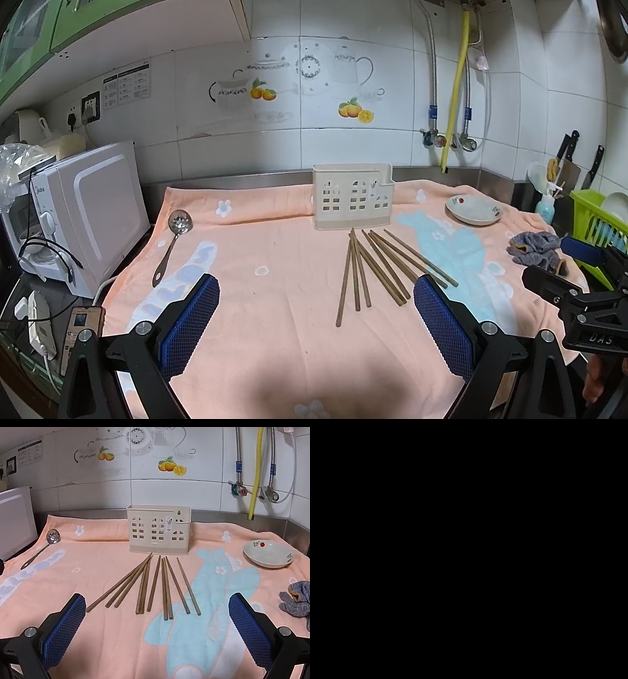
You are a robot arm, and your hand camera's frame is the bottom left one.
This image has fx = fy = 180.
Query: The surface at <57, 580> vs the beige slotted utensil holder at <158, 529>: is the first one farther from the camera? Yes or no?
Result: No
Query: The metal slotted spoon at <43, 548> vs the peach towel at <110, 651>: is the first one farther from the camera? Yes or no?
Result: Yes
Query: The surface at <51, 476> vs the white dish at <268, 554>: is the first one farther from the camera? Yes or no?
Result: Yes
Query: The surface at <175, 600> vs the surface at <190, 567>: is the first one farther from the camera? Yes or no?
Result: No
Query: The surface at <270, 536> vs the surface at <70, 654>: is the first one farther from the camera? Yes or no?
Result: Yes
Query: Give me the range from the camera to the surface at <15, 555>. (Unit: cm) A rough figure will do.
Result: 53 cm
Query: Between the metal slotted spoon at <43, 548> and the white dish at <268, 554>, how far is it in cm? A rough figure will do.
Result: 83 cm
